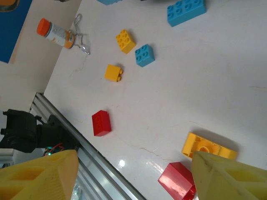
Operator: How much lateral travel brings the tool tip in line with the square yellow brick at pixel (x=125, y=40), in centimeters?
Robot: left by 2.0 centimeters
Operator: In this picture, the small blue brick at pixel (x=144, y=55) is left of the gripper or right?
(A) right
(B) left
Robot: A
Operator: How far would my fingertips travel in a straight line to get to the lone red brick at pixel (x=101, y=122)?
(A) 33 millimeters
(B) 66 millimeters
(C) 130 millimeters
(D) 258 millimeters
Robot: D
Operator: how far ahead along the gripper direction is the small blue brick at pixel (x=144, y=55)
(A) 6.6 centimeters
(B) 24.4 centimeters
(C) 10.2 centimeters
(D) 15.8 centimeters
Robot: B
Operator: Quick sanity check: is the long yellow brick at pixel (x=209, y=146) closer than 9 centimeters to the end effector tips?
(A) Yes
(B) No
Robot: B
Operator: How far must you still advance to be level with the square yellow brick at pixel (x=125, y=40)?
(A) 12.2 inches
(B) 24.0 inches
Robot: A
